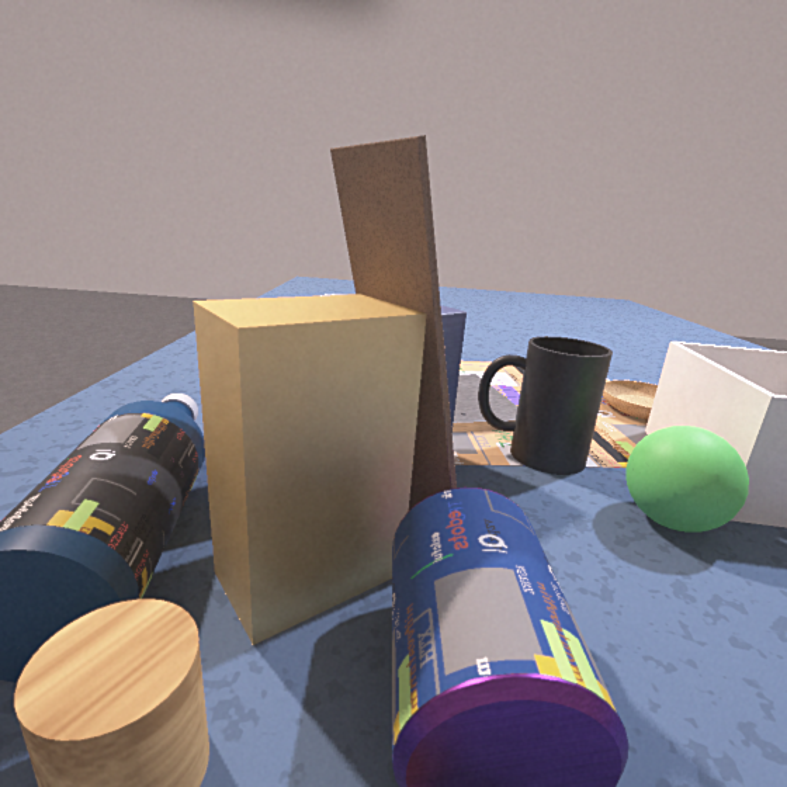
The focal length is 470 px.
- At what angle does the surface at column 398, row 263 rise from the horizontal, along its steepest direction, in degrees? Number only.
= 76
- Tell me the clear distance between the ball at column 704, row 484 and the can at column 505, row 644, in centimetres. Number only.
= 12.5
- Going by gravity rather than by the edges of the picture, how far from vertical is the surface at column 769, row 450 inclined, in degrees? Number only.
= 0
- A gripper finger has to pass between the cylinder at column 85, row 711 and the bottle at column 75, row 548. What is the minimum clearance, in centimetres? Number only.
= 1.6
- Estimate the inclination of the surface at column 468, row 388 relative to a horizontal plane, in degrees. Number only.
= 0
